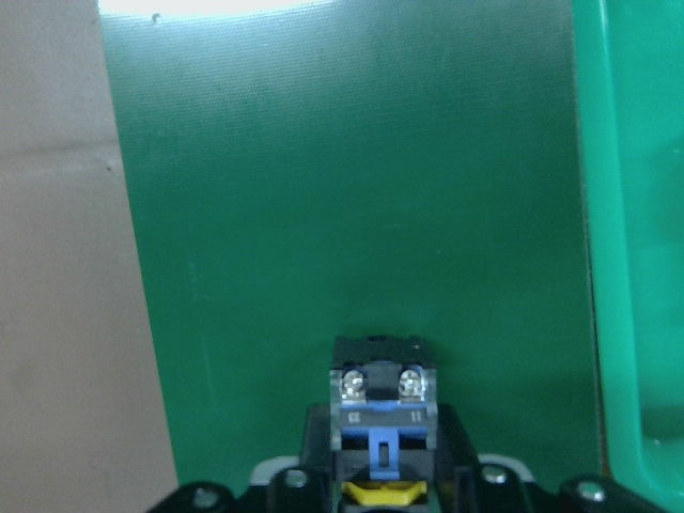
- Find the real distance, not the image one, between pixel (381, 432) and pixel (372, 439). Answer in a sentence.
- Pixel (372, 439) lies at a distance from pixel (381, 432) of about 0.3 centimeters.
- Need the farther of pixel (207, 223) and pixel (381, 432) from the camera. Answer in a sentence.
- Given pixel (207, 223) and pixel (381, 432), the farther one from the lens is pixel (207, 223).
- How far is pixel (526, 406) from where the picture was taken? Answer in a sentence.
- The distance between the lens and pixel (526, 406) is 16.6 centimeters.
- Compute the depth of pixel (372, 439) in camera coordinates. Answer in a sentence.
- From the viewpoint of this photo, pixel (372, 439) is 13.7 centimeters away.
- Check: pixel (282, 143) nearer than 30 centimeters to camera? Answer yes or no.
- Yes
